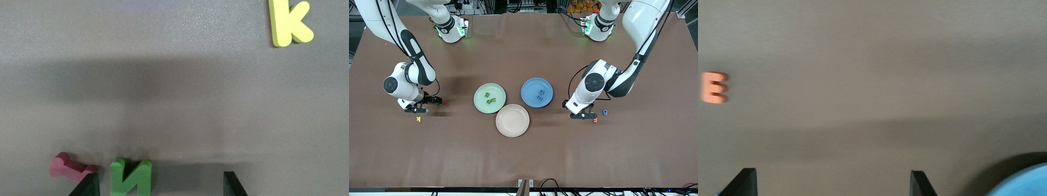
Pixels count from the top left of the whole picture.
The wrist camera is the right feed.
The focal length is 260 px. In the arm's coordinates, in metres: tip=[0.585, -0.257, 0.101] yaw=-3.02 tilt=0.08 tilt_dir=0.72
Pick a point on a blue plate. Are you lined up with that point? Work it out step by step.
Blue plate: pixel (1044, 189)
Spot straight below the gripper: (846, 131)
Gap right in the image ≈ 0.198 m
Gap up in the image ≈ -0.059 m
Image right, in the arm's axes = (cos(yaw), sin(yaw)) = (cos(-3.02), sin(-3.02)) = (-0.993, -0.121)
Image up, in the arm's axes = (-sin(yaw), cos(yaw)) = (0.121, -0.993)
Move = gap right × image right + gap up × image up = 0.198 × (-0.993, -0.121) + (-0.059) × (0.121, -0.993) = (-0.204, 0.035) m
Target = tip + move = (0.585, -0.257) + (-0.204, 0.035) = (0.381, -0.222) m
Distance to move = √((-0.204)² + 0.035²) = 0.207 m
Lined up (within 0.02 m)? 0.207 ≥ 0.02, so no
